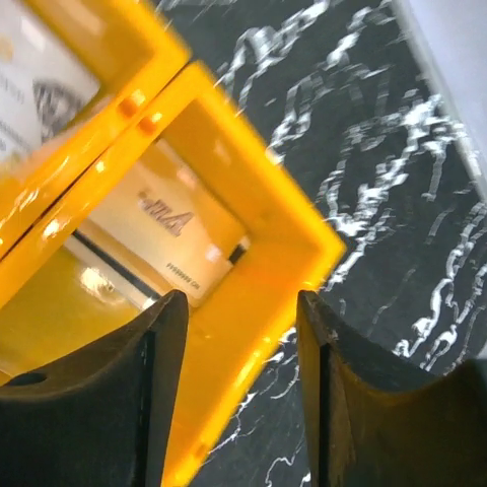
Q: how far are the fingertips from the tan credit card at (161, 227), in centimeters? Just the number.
11.3

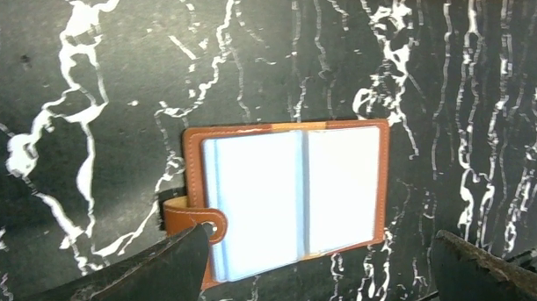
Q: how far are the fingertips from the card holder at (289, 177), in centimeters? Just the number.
11.7

